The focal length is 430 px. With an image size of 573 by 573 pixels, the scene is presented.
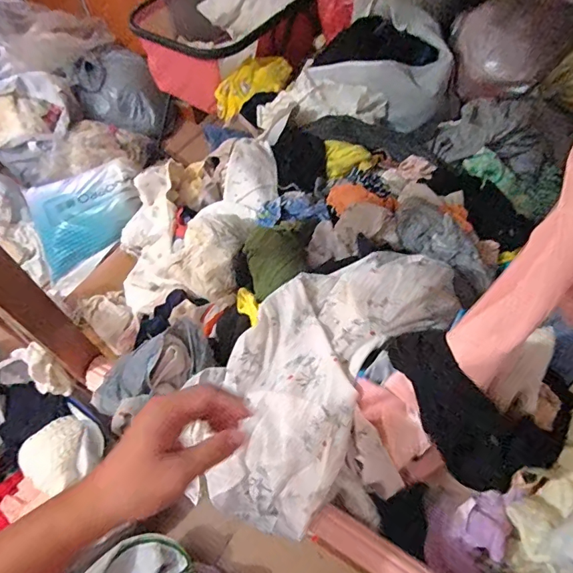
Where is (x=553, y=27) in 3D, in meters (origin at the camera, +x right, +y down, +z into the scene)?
(0.696, -0.675, 1.129)

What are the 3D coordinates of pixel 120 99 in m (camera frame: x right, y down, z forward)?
(-0.853, -0.959, 2.231)

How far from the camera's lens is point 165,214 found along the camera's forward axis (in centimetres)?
108.0

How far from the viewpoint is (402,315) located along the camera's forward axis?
2.067 ft

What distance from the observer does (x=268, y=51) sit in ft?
5.440

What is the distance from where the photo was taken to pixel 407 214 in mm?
853

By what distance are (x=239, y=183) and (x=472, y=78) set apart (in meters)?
0.757

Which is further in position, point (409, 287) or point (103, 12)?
point (103, 12)

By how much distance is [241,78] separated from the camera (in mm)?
1601

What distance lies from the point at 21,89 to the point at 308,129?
1.602 meters

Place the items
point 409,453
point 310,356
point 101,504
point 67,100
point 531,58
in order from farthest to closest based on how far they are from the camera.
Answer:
point 67,100 → point 531,58 → point 310,356 → point 409,453 → point 101,504

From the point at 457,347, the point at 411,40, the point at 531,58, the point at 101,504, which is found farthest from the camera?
the point at 411,40

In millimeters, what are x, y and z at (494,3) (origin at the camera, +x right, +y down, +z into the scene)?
(579, -789, 1209)

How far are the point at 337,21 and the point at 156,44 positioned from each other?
764 millimetres

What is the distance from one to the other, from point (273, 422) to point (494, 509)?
39.4cm

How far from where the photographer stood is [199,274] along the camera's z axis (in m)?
0.908

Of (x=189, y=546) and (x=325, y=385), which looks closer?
(x=325, y=385)

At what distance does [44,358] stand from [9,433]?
35.4 centimetres

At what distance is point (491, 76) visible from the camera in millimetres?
1193

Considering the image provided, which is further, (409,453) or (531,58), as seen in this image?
(531,58)

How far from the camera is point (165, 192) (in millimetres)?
1115

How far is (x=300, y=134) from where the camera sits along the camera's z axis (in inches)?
45.69

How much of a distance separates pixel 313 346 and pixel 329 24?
138.3 centimetres
